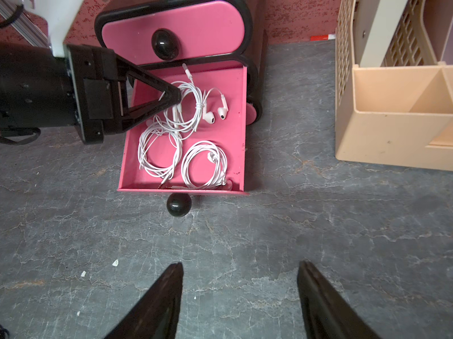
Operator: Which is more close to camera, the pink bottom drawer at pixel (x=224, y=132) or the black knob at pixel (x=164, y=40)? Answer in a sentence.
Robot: Out of the pink bottom drawer at pixel (x=224, y=132) and the black knob at pixel (x=164, y=40), closest to the camera is the black knob.
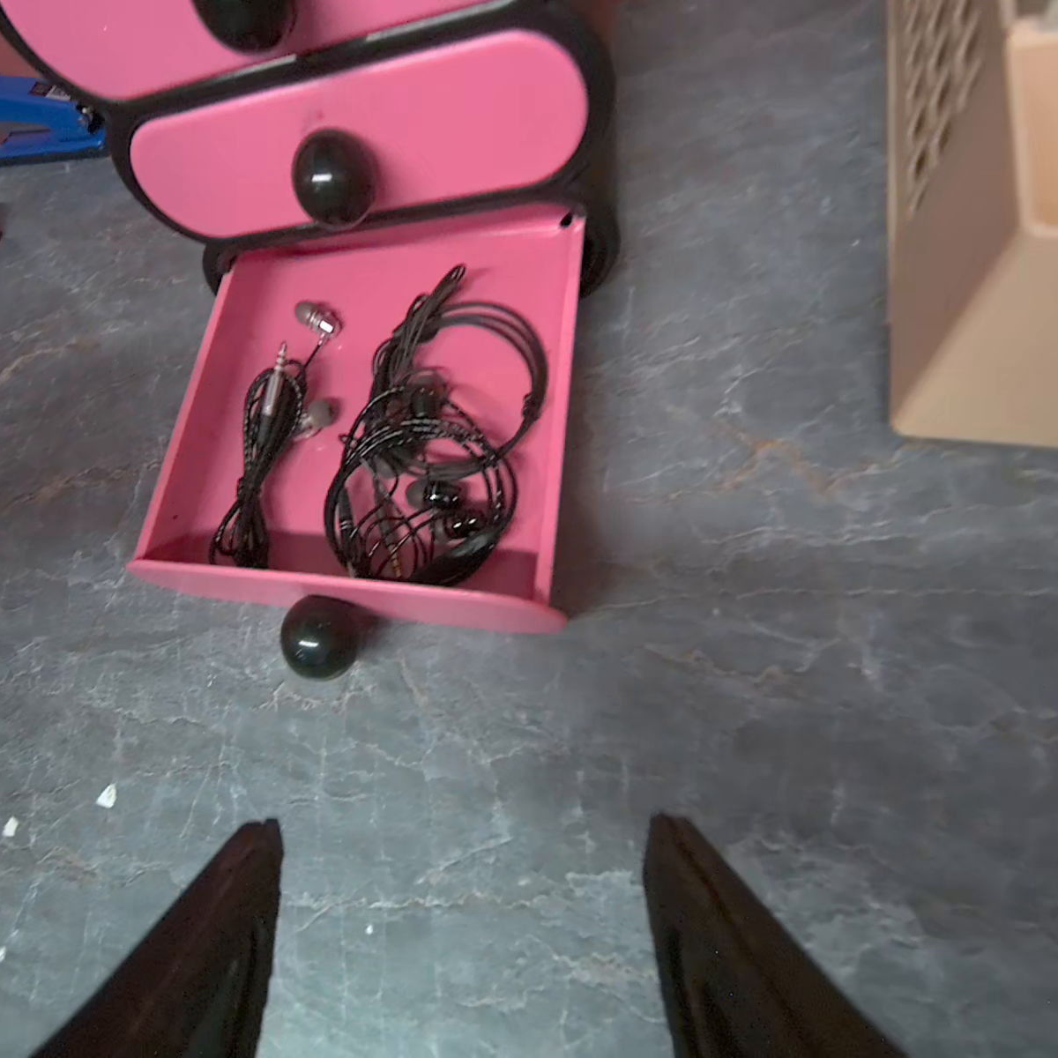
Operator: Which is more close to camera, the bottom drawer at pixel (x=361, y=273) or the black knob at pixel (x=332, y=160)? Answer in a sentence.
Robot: Out of the bottom drawer at pixel (x=361, y=273) and the black knob at pixel (x=332, y=160), closest to the camera is the black knob.
